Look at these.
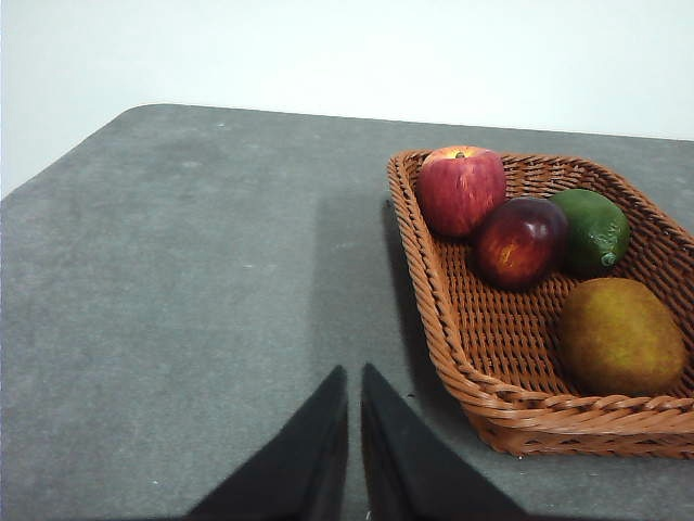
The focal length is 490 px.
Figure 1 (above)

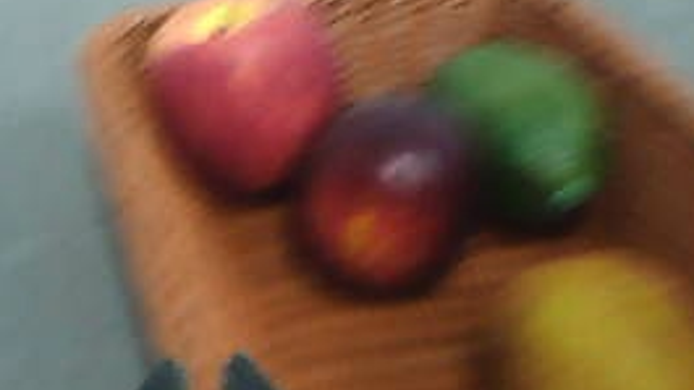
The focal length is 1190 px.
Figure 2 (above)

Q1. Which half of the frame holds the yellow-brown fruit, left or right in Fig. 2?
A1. right

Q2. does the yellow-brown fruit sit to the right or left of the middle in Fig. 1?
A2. right

